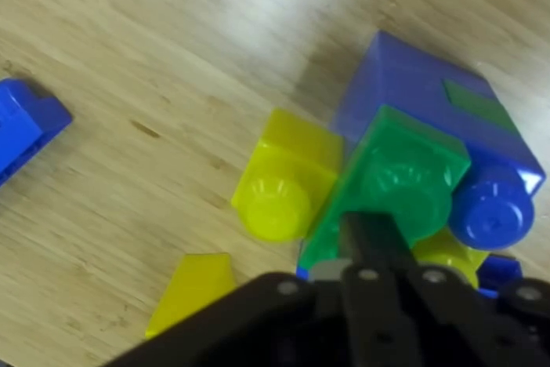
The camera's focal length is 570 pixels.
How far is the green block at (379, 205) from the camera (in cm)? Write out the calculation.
True span ≈ 3.3 cm
Endpoints: (336, 182), (435, 235)
Span in pixels = √((435 - 336)² + (235 - 182)²) = 112 px
Depth = focal length · true span / span in pixels = 570 · 3.3 / 112 = 16.8 cm
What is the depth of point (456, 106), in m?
0.21
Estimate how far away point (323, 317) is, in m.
0.12
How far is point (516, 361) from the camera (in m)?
0.09
